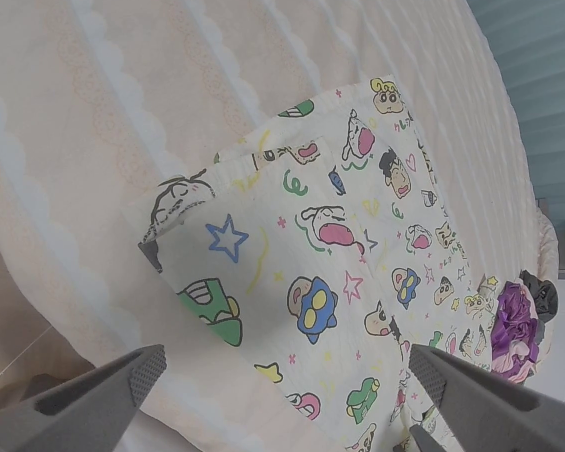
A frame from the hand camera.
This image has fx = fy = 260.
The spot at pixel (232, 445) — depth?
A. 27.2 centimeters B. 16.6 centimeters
B
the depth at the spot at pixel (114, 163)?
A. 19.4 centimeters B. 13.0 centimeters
B
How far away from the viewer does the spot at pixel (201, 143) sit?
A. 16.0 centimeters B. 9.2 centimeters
A
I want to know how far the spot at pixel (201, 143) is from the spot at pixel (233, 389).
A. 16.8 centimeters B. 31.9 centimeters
A
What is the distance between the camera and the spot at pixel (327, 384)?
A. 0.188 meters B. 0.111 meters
A
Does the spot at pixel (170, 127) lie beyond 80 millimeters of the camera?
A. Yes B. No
A
